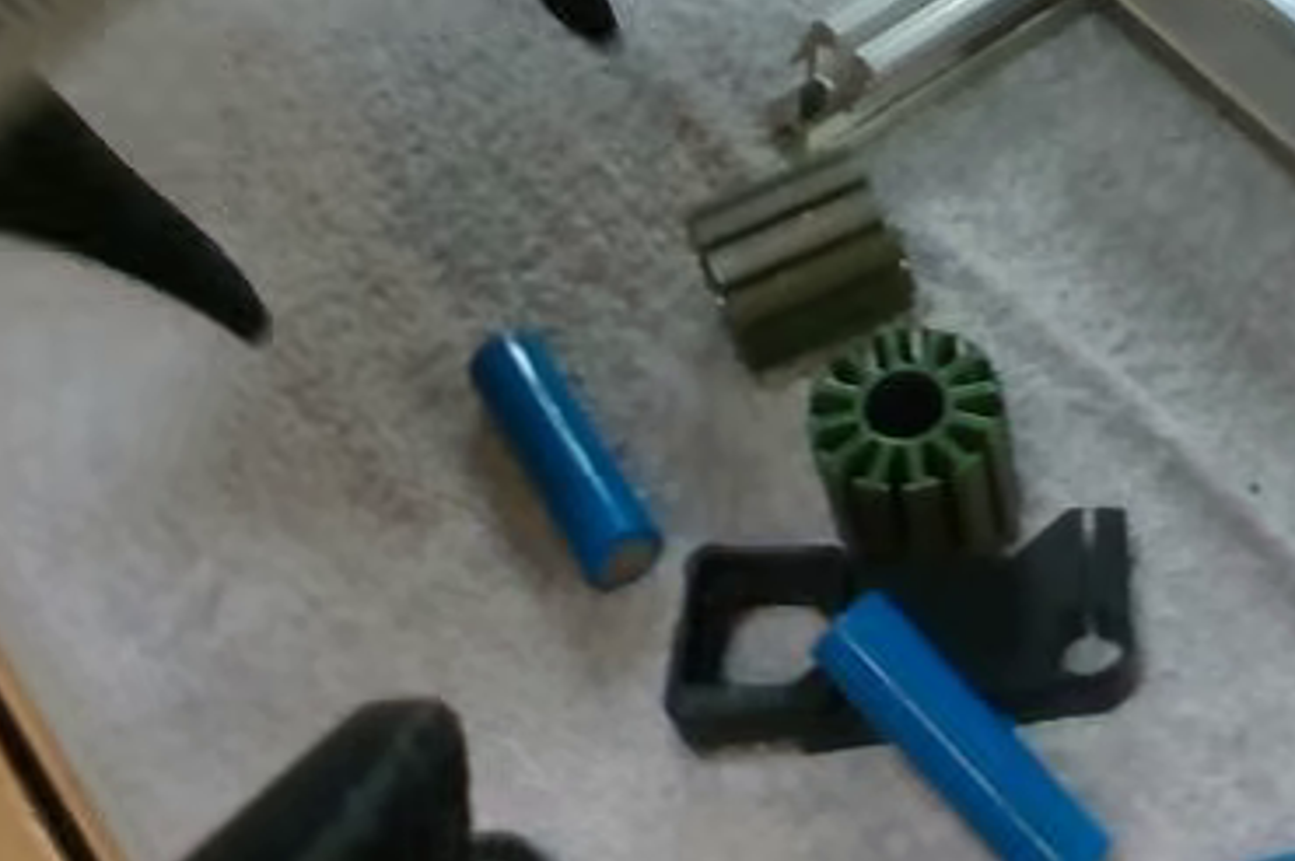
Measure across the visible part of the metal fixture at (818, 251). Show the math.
Real size ≈ 4.1 cm
Edge pixels: (714, 297), (884, 224)
Apparent size = √((884 - 714)² + (297 - 224)²) = 185 px
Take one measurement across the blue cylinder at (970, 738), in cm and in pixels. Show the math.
Real size ≈ 1.8 cm
Edge pixels: (928, 780), (996, 715)
Apparent size = √((996 - 928)² + (780 - 715)²) = 94 px
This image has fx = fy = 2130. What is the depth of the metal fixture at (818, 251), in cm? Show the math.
Distance = focal length × real size / apparent size = 2130 × 4.1 / 185 = 47.2 cm
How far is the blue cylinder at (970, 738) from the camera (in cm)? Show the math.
Distance = focal length × real size / apparent size = 2130 × 1.8 / 94 = 40.8 cm
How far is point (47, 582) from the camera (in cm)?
47.2
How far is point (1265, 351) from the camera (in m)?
0.48
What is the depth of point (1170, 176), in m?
0.51
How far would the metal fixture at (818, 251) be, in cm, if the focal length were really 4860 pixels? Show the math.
Distance = focal length × real size / apparent size = 4860 × 4.1 / 185 = 107.7 cm
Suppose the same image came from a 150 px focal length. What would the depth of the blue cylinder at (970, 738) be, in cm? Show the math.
Distance = focal length × real size / apparent size = 150 × 1.8 / 94 = 2.9 cm
